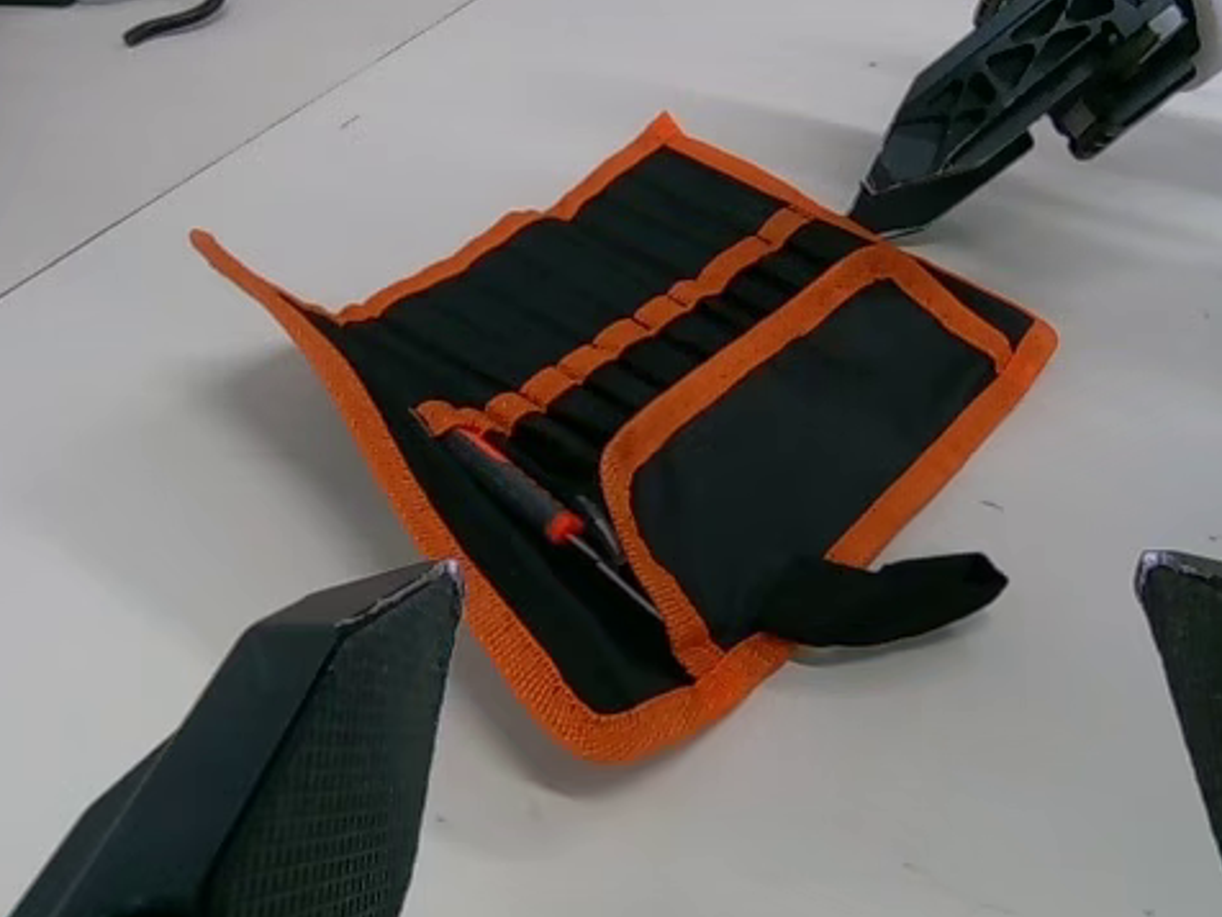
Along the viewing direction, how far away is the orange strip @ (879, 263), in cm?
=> The depth is 31.1 cm.
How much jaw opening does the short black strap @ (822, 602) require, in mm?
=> I'd put it at 17 mm.
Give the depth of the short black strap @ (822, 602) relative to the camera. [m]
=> I'd say 0.227 m.
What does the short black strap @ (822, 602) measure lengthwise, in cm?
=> Probably 5.3 cm.
